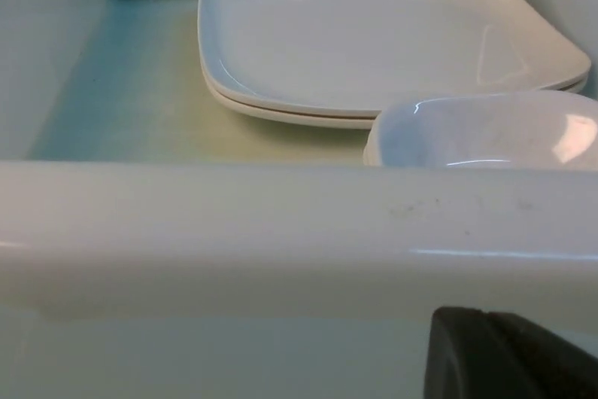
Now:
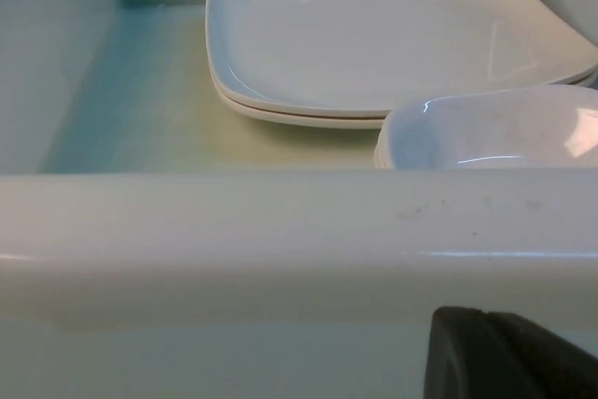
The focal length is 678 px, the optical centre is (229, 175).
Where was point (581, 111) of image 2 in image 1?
[569, 117]
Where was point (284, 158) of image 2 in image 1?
[273, 155]
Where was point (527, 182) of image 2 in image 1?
[522, 183]
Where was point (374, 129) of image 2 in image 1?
[364, 129]
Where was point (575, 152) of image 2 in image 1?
[562, 158]
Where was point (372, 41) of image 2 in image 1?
[364, 41]
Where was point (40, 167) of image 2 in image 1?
[27, 157]
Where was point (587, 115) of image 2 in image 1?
[575, 121]
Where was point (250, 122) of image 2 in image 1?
[240, 118]
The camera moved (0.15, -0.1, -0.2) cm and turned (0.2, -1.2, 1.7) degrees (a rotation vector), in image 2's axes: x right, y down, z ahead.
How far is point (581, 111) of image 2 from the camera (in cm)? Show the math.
Same point in image 1: (569, 117)
Lens distortion: small
With the camera's turn undone = (569, 117) rotated by (-0.2, 1.2, -1.7) degrees = (585, 108)
Shift in x = 585 - 581 = 4 px, too small to triangulate
Depth by eye: about 33.7 cm
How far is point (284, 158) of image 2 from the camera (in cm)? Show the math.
Same point in image 1: (273, 155)
Lens distortion: small
With the camera's turn undone = (273, 155) rotated by (-0.2, 1.2, -1.7) degrees = (287, 156)
Shift in x = 287 - 284 = 3 px, too small to triangulate
Depth by eye: about 39.4 cm
